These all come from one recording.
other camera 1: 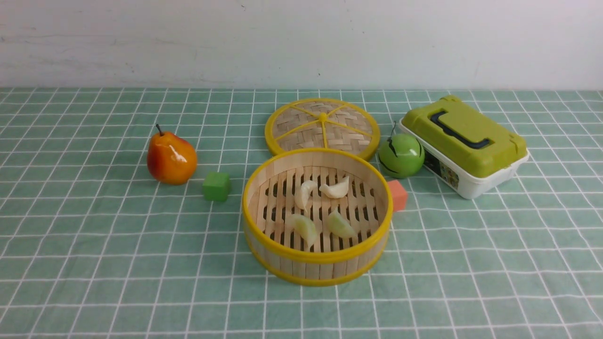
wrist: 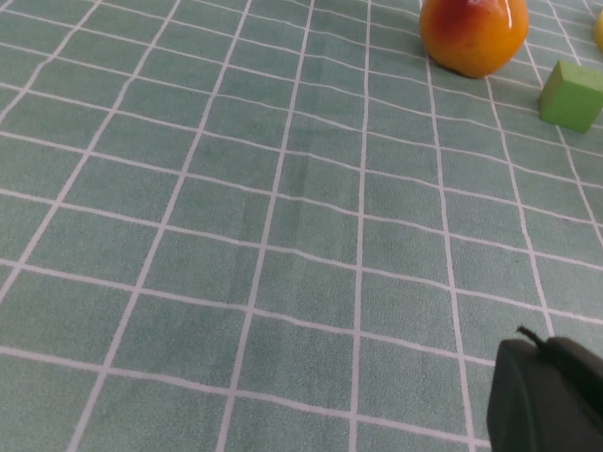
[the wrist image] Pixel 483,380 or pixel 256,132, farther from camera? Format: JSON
{"value": "pixel 256,132"}
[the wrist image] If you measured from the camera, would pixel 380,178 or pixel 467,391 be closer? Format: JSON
{"value": "pixel 467,391"}
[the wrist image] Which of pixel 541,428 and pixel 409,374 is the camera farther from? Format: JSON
{"value": "pixel 409,374"}
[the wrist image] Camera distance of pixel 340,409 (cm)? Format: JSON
{"value_cm": 22.8}
